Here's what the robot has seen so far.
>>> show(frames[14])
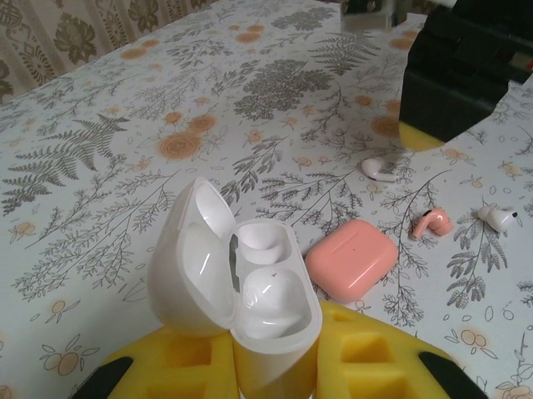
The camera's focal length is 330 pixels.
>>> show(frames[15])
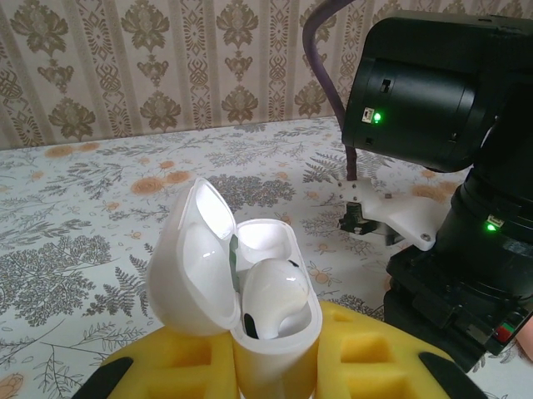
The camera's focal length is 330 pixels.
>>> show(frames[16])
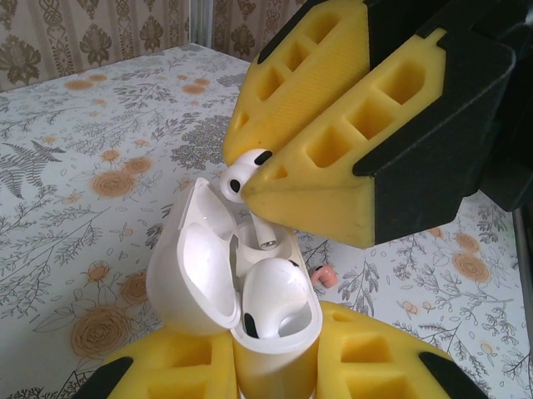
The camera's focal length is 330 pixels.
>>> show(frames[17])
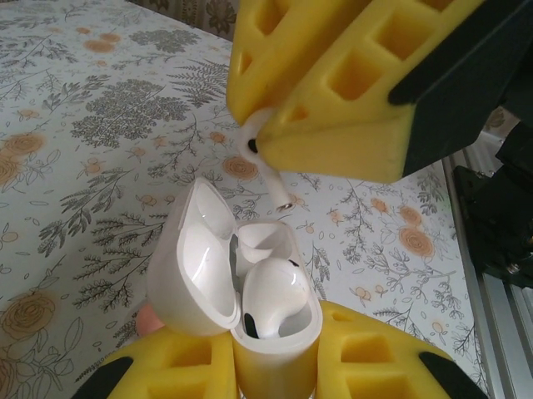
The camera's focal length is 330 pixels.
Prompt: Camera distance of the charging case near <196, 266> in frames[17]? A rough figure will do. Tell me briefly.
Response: 68mm, roughly.

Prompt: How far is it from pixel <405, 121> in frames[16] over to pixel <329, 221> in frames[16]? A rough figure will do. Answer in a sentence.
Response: The distance is about 33mm.

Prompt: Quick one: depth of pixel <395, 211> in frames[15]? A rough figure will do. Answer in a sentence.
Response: I'd say 222mm.

